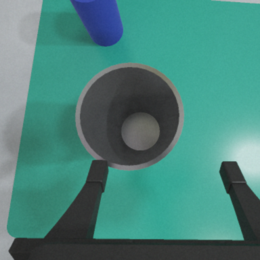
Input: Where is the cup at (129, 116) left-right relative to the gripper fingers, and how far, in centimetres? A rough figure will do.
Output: Left 3 cm
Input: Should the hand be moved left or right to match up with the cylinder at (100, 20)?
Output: Left
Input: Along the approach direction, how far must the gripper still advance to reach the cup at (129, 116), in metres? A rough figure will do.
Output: 0.12 m
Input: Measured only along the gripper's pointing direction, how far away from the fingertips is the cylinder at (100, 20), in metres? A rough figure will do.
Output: 0.14 m
